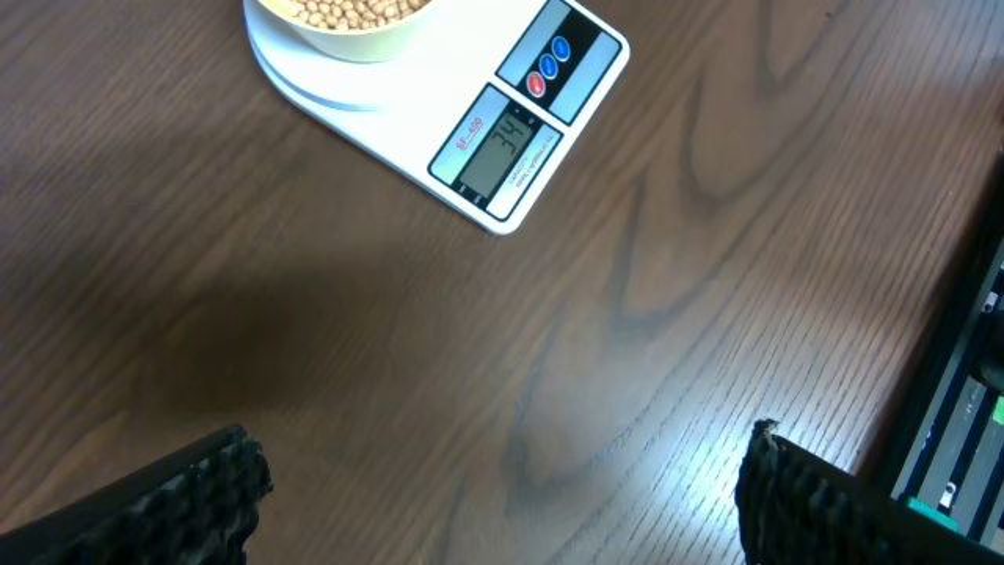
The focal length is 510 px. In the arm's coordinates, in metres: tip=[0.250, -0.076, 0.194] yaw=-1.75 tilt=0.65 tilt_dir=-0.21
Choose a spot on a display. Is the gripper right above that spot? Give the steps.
Display: at (507, 140)
Where the gripper would land: (495, 410)
Offset right in the picture ≈ 0.005 m
Offset up in the picture ≈ 0.156 m
Picture right, in the arm's axes = (cos(yaw), sin(yaw)) = (cos(-1.75), sin(-1.75)) = (-0.178, -0.984)
Picture up, in the arm's axes = (-sin(yaw), cos(yaw)) = (0.984, -0.178)
Move = offset right × picture right + offset up × picture up = 0.005 × (-0.178, -0.984) + 0.156 × (0.984, -0.178) = (0.153, -0.033) m
New position = tip + move = (0.250, -0.076) + (0.153, -0.033) = (0.403, -0.109) m
Distance to move = √(0.153² + (-0.033)²) = 0.157 m
Lined up (within 0.02 m)? 0.157 ≥ 0.02, so no
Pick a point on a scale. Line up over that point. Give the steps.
Scale: at (468, 112)
Where the gripper would land: (495, 410)
Offset right in the picture ≈ -0.018 m
Offset up in the picture ≈ 0.172 m
Picture right, in the arm's axes = (cos(yaw), sin(yaw)) = (cos(-1.75), sin(-1.75)) = (-0.178, -0.984)
Picture up, in the arm's axes = (-sin(yaw), cos(yaw)) = (0.984, -0.178)
Move = offset right × picture right + offset up × picture up = -0.018 × (-0.178, -0.984) + 0.172 × (0.984, -0.178) = (0.172, -0.013) m
New position = tip + move = (0.250, -0.076) + (0.172, -0.013) = (0.422, -0.089) m
Distance to move = √(0.172² + (-0.013)²) = 0.172 m
Already lined up (within 0.02 m)? 0.172 ≥ 0.02, so no
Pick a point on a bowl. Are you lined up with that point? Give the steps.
Bowl: at (361, 46)
Where the gripper would land: (495, 410)
Offset right in the picture ≈ -0.069 m
Offset up in the picture ≈ 0.178 m
Picture right, in the arm's axes = (cos(yaw), sin(yaw)) = (cos(-1.75), sin(-1.75)) = (-0.178, -0.984)
Picture up, in the arm's axes = (-sin(yaw), cos(yaw)) = (0.984, -0.178)
Move = offset right × picture right + offset up × picture up = -0.069 × (-0.178, -0.984) + 0.178 × (0.984, -0.178) = (0.187, 0.036) m
New position = tip + move = (0.250, -0.076) + (0.187, 0.036) = (0.437, -0.040) m
Distance to move = √(0.187² + 0.036²) = 0.190 m
Lined up (within 0.02 m)? 0.190 ≥ 0.02, so no
